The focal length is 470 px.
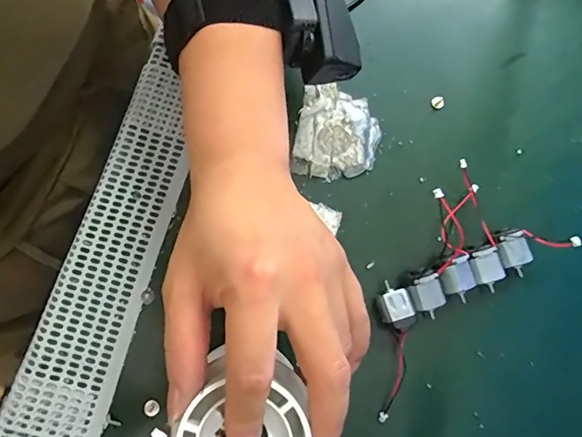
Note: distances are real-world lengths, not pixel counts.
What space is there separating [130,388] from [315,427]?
12.6 cm

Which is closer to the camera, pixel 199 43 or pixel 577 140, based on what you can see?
pixel 199 43

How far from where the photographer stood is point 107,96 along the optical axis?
0.305 meters

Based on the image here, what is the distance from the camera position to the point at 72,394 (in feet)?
0.868

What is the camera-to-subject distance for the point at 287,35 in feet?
0.805

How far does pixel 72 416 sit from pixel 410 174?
24.7cm

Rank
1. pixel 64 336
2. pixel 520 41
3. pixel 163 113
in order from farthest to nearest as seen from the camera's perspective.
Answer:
1. pixel 520 41
2. pixel 163 113
3. pixel 64 336

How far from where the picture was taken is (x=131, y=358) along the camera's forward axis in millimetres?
273

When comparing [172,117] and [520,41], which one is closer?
[172,117]

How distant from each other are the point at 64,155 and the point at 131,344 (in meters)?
0.127

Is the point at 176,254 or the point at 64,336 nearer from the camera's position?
the point at 176,254

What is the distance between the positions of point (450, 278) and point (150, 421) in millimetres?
190

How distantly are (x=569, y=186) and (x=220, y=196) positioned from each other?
0.240 meters

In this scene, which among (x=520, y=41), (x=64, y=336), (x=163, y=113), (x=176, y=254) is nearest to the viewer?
(x=176, y=254)

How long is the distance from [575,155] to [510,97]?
0.056 metres

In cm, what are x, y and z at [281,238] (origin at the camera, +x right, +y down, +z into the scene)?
(-0.4, 0.8, 20.4)

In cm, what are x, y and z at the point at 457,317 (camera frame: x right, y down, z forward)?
(9.9, 5.9, 29.2)

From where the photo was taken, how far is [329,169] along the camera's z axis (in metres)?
0.303

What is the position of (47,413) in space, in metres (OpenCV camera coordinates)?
(-0.135, 0.108, 0.261)

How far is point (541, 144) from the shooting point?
1.043 feet

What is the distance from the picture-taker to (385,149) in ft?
1.021

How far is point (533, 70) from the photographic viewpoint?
0.333 meters

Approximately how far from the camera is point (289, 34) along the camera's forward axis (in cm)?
24.4
